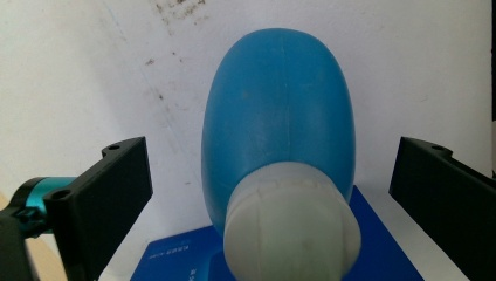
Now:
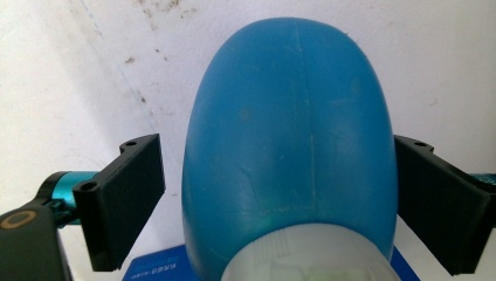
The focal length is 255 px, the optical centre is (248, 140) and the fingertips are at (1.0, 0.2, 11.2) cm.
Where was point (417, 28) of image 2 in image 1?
[406, 31]
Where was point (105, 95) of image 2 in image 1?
[128, 93]
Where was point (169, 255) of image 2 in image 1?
[182, 239]
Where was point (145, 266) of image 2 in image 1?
[161, 248]
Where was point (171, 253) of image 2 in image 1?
[184, 237]
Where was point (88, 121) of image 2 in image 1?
[112, 116]
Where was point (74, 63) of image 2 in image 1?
[101, 65]
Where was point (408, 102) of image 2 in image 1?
[401, 99]
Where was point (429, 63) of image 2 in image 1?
[419, 63]
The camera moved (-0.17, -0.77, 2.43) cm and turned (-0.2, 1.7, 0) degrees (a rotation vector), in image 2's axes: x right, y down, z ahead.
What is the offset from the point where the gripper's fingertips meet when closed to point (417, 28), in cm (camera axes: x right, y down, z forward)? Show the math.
In image 1: (406, 31)
Lens distortion: small
Without the rotation = (406, 31) rotated by (0.2, -1.7, 0) degrees = (396, 32)
Shift in x = 396 - 417 = -21 px
Pixels from centre = 396 - 248 = 148 px
Depth = (focal length × move right - pixels from centre × move ahead) / shift = (255 × (-0.17) - 148 × 2.43) / (-21) = (-43.35 - 359.64) / (-21) = -402.99 / (-21) = 19.2 cm
Right of the camera ≈ 12.9 cm
Down from the camera ≈ -8.5 cm
From the fingertips = (right, down, depth) - fingertips = (12.9, -8.5, 19.2) - (1.0, 0.2, 11.2) = (11.9, -8.7, 8.0) cm
Between the fingers? no
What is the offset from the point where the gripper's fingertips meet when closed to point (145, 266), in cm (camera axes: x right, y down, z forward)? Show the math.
In image 1: (161, 248)
Lens distortion: small
Without the rotation = (161, 248) rotated by (0.2, -1.7, 0) degrees = (153, 248)
Shift in y = 248 - 266 = -18 px
Pixels from centre = 248 - 140 = 108 px
Depth = (focal length × move down - pixels from centre × move ahead) / shift = (255 × (-0.77) - 108 × 2.43) / (-18) = (-196.35 - 262.44) / (-18) = -458.79 / (-18) = 25.5 cm
Right of the camera = (x - centre x) × depth / focal length = (145 - 248) × 25.5 / 255 = -10.3 cm
Down from the camera = (y - centre y) × depth / focal length = (266 - 140) × 25.5 / 255 = 12.6 cm
From the fingertips = (right, down, depth) - fingertips = (-10.3, 12.6, 25.5) - (1.0, 0.2, 11.2) = (-11.3, 12.4, 14.3) cm
Between the fingers? no
